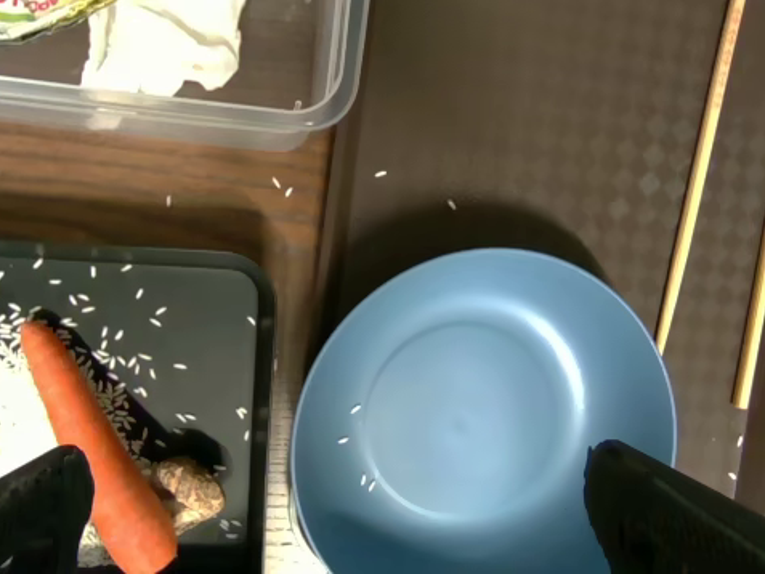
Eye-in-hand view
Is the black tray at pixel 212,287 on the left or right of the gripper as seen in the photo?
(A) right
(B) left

(B)

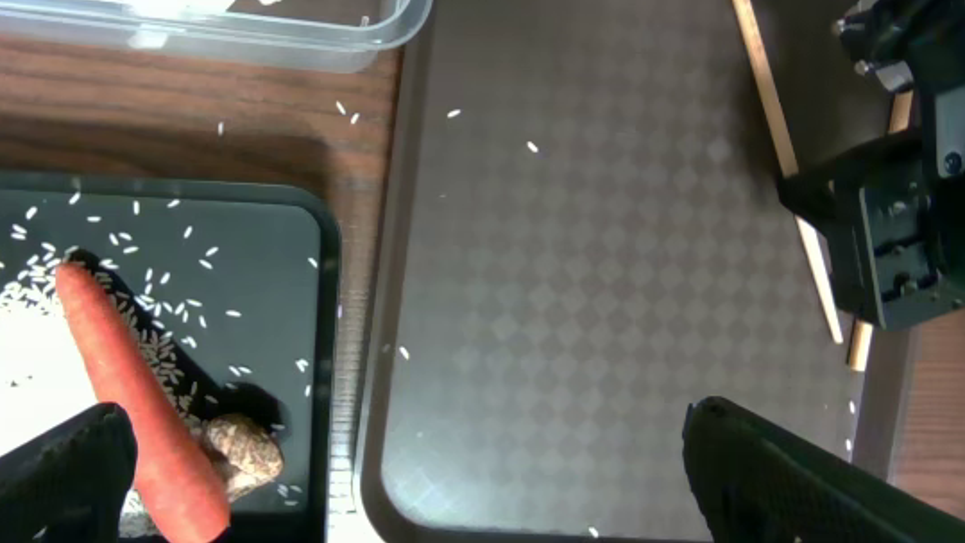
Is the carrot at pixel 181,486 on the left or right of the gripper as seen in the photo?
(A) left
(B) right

(A)

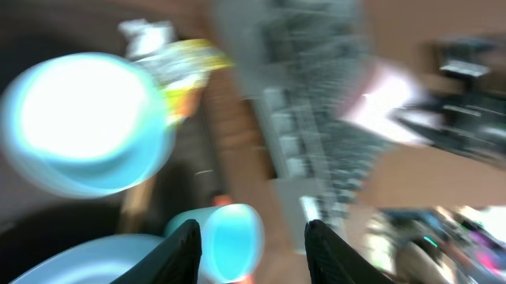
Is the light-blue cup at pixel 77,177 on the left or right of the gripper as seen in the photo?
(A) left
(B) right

(A)

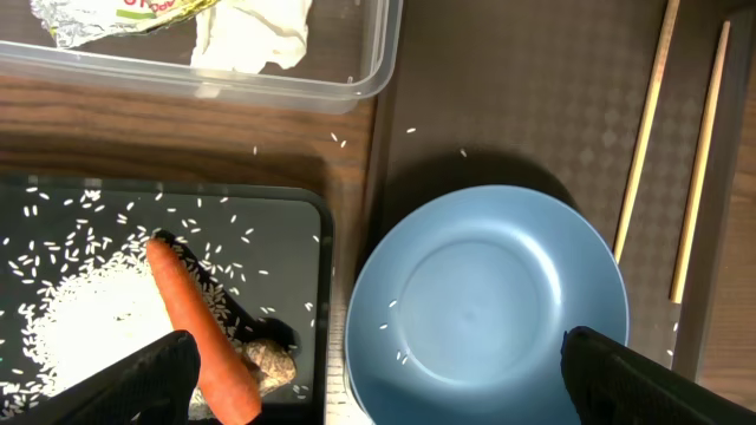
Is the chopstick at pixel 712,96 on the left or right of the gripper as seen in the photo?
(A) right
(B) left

(A)

